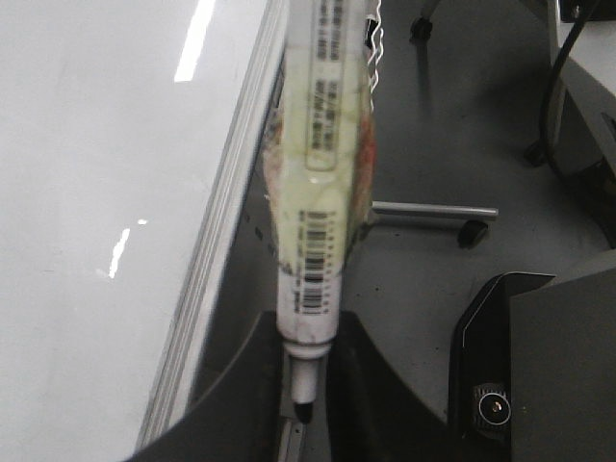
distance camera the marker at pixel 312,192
About 8.8 cm.
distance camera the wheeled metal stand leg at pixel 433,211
About 112.8 cm.
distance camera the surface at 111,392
About 20.8 cm.
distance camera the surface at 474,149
About 124.2 cm.
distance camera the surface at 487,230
About 111.5 cm.
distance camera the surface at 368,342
About 9.7 cm.
